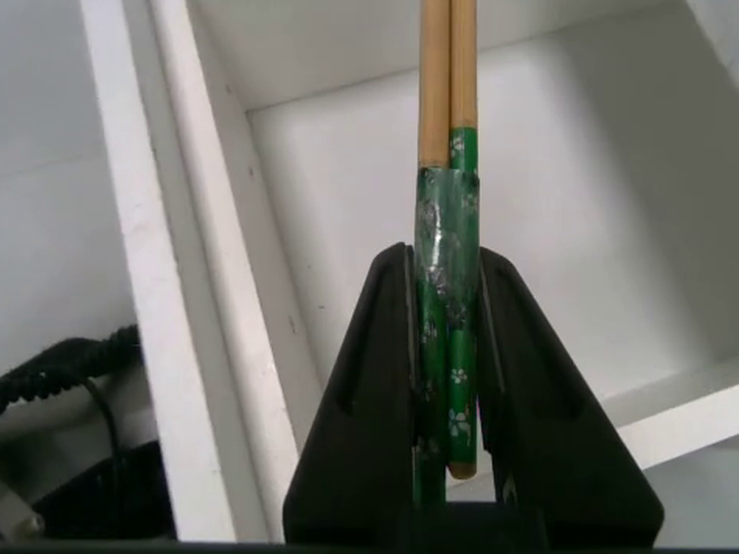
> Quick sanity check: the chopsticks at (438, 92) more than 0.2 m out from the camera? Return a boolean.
false
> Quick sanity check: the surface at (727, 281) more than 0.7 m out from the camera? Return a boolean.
false
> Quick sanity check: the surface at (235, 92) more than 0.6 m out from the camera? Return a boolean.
false
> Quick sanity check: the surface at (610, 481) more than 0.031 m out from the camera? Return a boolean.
true
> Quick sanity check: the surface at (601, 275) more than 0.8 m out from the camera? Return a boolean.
false
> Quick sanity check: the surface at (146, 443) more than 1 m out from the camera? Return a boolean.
false
